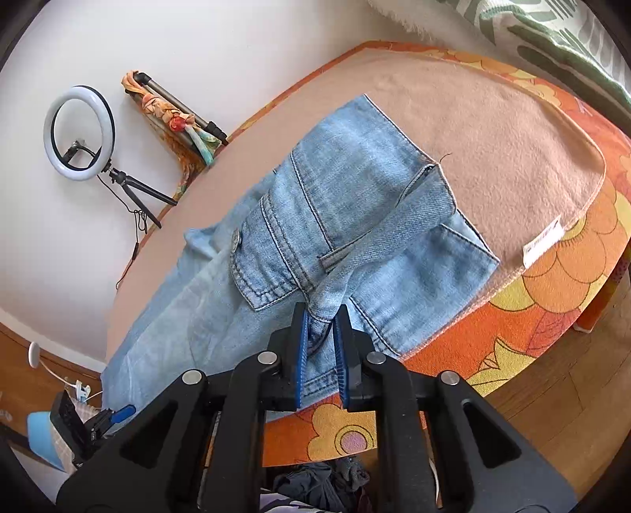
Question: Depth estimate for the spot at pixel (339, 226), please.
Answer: Approx. 15.5 centimetres.

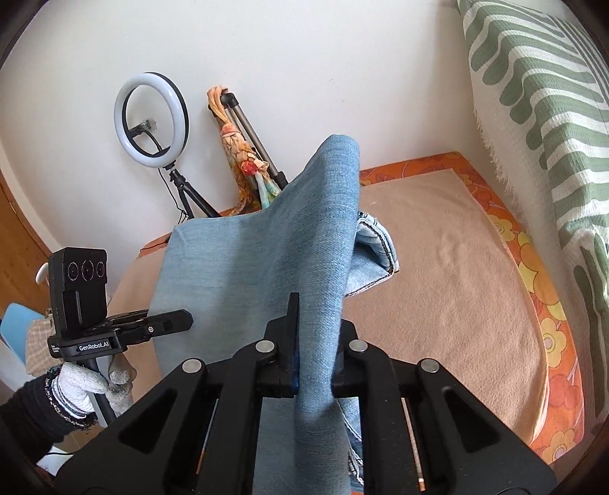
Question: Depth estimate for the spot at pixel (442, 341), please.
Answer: Approx. 21.7 centimetres.

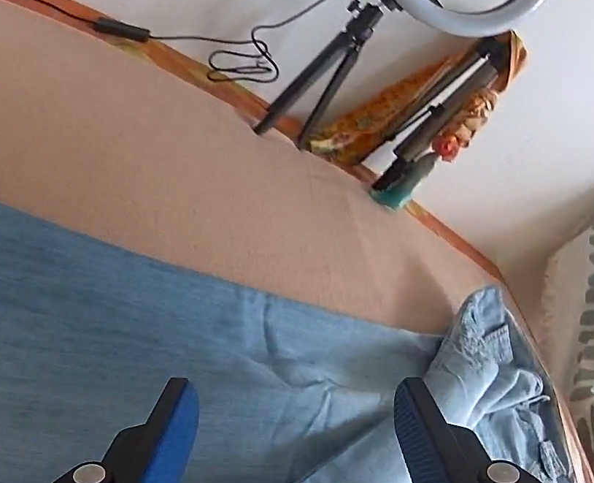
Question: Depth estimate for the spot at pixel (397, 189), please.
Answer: Approx. 63.7 centimetres.

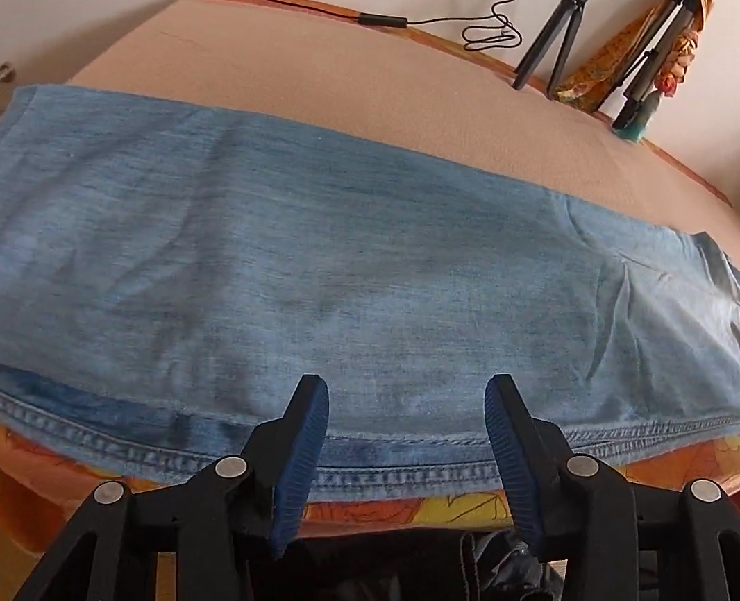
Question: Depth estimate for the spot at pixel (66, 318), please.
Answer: Approx. 15.6 centimetres.

